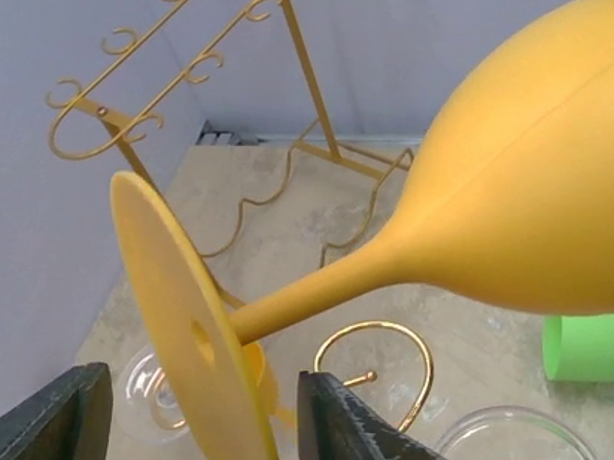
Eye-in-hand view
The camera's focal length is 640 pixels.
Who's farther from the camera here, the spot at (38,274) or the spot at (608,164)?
The spot at (38,274) is the more distant one.
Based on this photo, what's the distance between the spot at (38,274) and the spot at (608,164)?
It comes to 71.8cm.
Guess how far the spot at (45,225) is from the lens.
The camera is 74.3cm from the spot at (45,225).
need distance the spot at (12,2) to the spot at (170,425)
roughly 56.0cm
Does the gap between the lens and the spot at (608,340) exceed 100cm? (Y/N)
N
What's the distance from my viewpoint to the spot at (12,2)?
Estimated at 68.2cm.
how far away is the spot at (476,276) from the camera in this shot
Looks like 14.1cm.
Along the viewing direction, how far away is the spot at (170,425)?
I'd say 32.6cm.
